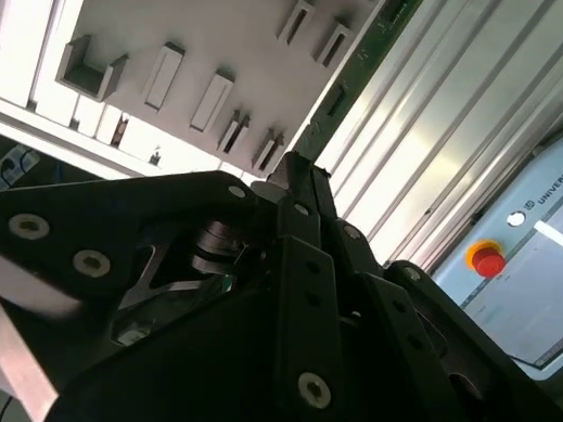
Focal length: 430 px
nearer to lens (the point at (x=259, y=260) / the point at (x=426, y=66)): the point at (x=259, y=260)
nearer to lens (the point at (x=433, y=225) / the point at (x=48, y=266)): the point at (x=48, y=266)
nearer to lens (the point at (x=9, y=350) / the point at (x=376, y=129)): the point at (x=9, y=350)
the point at (x=55, y=101) depth value: 38.3 cm
